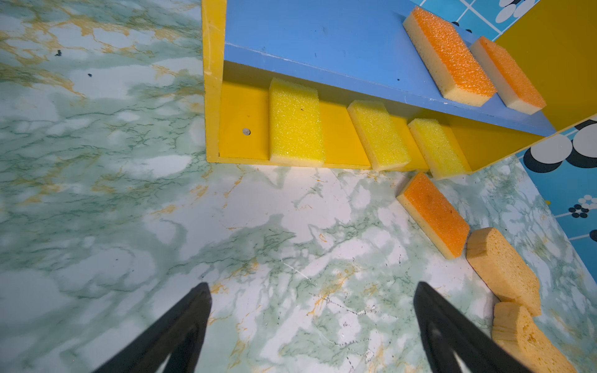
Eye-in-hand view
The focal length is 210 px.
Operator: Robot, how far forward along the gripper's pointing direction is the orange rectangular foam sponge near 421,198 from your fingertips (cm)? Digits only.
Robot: 21.8
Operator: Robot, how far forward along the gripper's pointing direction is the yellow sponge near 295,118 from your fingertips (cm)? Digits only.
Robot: 21.6
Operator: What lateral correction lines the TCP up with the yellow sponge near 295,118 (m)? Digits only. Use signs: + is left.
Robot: 0.017
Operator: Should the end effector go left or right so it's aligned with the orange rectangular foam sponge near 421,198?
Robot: right
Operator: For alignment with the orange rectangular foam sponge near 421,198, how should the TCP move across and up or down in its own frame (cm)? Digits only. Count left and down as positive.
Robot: -18.0, 9.3
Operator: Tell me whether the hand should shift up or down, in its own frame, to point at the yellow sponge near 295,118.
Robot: up
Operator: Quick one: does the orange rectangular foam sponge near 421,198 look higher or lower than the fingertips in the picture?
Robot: higher
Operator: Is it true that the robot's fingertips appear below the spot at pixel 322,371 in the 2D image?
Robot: no
